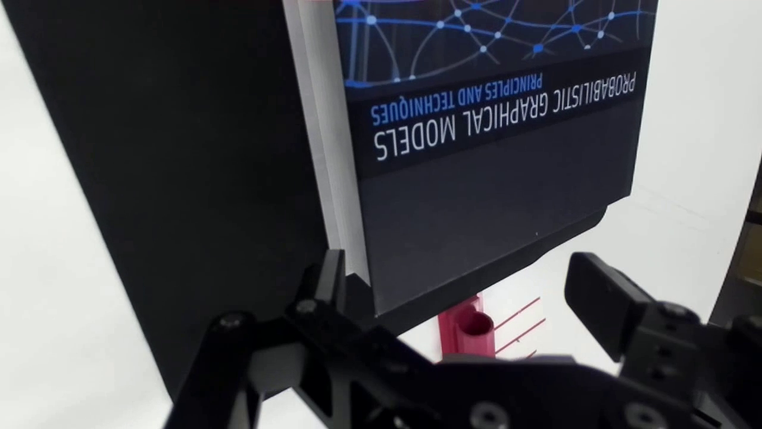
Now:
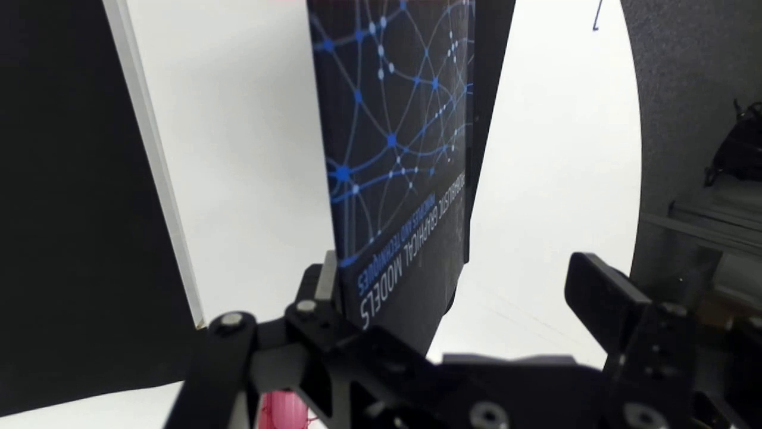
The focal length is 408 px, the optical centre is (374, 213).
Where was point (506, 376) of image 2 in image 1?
on the gripper
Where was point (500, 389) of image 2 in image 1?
on the gripper
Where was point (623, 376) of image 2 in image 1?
on the gripper
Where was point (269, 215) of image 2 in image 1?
hidden
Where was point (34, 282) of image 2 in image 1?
[225, 279]
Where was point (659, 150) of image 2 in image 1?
out of view
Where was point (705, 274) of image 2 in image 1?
out of view
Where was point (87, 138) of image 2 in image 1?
[241, 98]
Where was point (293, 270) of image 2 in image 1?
hidden
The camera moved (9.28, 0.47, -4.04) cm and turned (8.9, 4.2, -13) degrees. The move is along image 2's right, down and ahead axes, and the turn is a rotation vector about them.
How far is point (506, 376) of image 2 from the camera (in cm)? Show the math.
In image 1: it moves with the camera, so can't triangulate
Estimated depth ≈ 8.6 cm
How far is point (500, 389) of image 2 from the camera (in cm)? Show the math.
In image 1: it moves with the camera, so can't triangulate
Estimated depth ≈ 8.2 cm
